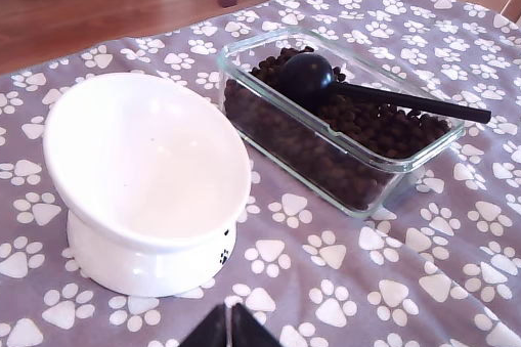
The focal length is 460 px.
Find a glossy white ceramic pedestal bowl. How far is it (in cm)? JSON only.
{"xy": [146, 162], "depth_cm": 32.2}
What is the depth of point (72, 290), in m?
0.297
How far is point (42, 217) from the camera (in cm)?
33.3
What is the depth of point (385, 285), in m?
0.322
